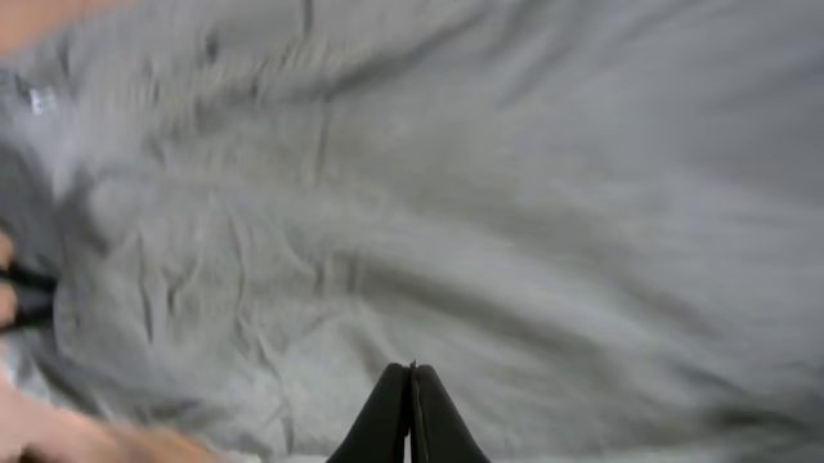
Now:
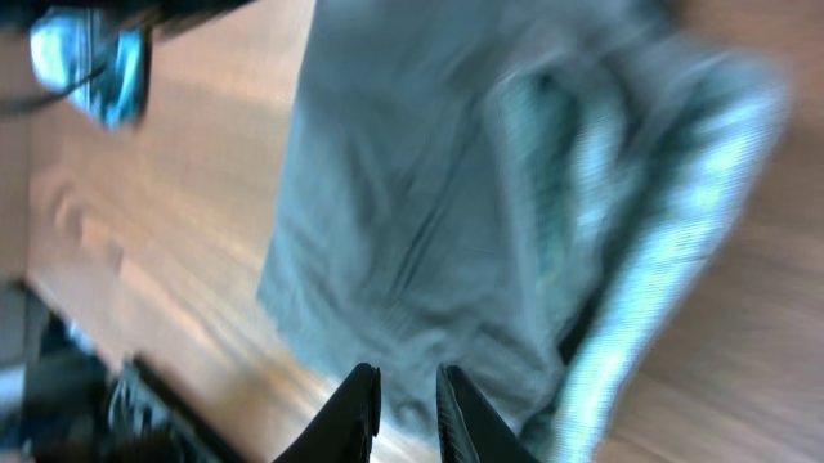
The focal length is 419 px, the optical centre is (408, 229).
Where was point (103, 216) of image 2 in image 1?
out of view
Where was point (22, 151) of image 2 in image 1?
out of view
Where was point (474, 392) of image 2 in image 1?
on the gripper
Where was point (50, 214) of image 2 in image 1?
out of view
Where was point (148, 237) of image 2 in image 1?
out of view
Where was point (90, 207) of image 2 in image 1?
out of view
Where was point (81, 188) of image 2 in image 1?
out of view
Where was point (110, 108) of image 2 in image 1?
out of view
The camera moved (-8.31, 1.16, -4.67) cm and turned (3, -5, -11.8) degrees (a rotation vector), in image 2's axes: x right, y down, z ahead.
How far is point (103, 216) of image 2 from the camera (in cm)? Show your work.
Match in image 1: out of view, so can't triangulate
Depth ≈ 55.0 cm
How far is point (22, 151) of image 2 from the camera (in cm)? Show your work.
Match in image 1: out of view, so can't triangulate
Depth ≈ 69.0 cm
